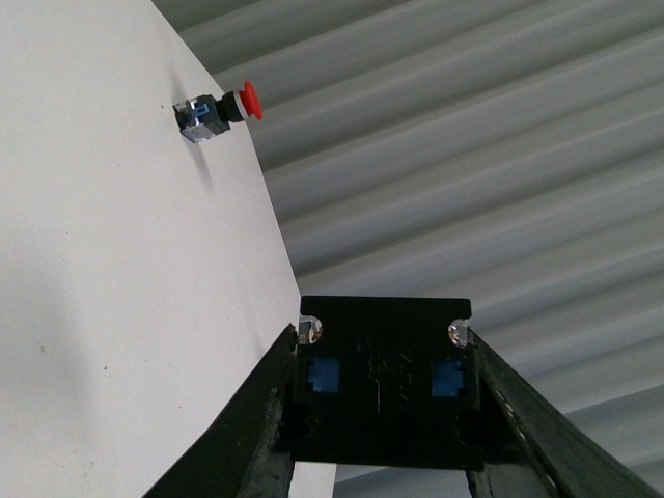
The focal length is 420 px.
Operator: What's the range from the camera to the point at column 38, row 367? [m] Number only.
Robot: 0.158
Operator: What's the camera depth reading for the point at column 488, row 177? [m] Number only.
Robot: 0.873
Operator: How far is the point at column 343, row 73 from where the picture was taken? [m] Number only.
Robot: 0.887
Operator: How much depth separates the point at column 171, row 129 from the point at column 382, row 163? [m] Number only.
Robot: 0.505
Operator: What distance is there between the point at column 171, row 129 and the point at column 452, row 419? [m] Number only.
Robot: 0.371
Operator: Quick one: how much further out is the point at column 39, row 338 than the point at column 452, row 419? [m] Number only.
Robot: 0.090
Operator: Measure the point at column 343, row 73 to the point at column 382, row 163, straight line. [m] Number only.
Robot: 0.213
